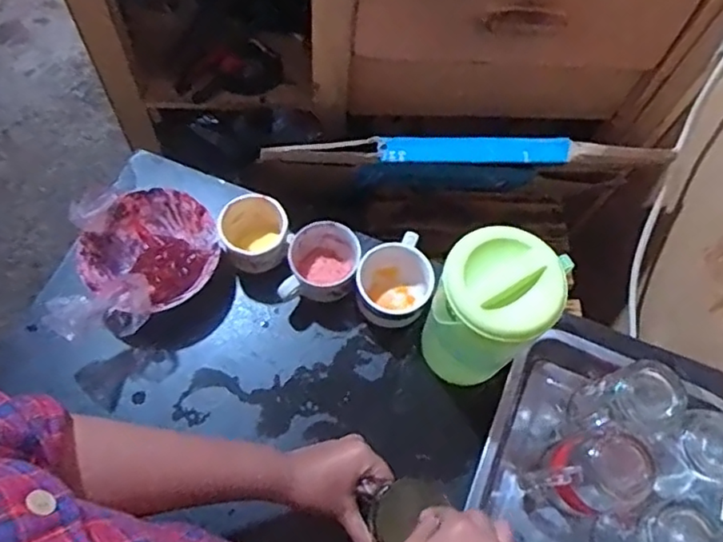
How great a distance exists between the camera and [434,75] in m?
0.880

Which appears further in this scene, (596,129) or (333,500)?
(596,129)

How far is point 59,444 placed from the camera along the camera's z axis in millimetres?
428

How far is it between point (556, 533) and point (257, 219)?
489mm

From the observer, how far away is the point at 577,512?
68.4 cm

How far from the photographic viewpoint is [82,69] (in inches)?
74.12

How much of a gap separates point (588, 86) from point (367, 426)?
0.569 metres

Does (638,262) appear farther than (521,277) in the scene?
Yes

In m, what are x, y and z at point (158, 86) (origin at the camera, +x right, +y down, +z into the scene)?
(-0.298, -0.271, 0.913)

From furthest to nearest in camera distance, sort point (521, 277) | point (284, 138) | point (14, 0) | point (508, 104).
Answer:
point (14, 0) → point (508, 104) → point (284, 138) → point (521, 277)

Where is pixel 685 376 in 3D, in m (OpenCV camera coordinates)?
(0.387, 0.126, 0.742)

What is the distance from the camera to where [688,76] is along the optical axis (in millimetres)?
826

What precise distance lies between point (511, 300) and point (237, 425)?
34.0 centimetres

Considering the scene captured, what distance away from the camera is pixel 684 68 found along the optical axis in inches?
32.24

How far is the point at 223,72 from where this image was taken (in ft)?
2.920

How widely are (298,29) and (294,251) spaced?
41.0 cm

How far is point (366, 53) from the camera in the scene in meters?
0.837

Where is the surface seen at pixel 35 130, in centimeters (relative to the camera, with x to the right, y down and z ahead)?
(-95.0, -40.9, 181.3)

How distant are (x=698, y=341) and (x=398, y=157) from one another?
1.881ft

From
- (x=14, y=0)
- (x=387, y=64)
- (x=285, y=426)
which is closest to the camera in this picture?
(x=285, y=426)

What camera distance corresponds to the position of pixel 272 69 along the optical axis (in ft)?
2.944

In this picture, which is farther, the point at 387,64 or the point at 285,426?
the point at 387,64

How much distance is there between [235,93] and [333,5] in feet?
0.729
